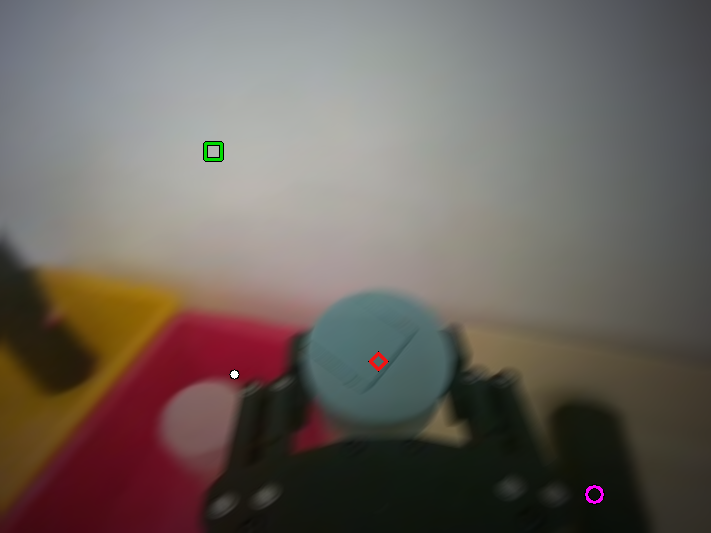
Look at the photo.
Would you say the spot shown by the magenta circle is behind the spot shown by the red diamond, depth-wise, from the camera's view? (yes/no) Yes.
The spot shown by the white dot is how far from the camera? Roughly 36.0 cm.
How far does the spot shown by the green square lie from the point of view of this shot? Roughly 30.2 cm.
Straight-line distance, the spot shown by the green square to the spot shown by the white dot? Roughly 17.9 cm.
